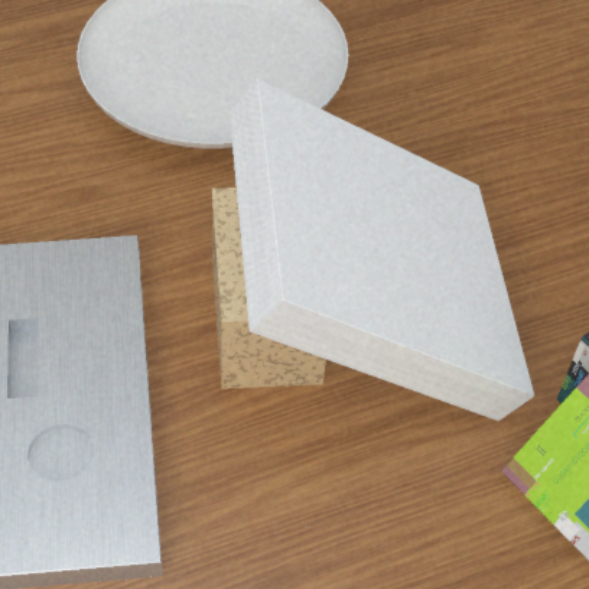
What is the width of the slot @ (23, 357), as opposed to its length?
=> 1.6 cm
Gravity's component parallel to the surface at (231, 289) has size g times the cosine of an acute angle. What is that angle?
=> 90°
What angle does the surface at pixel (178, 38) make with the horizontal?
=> 0°
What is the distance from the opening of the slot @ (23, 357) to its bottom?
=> 1.1 cm
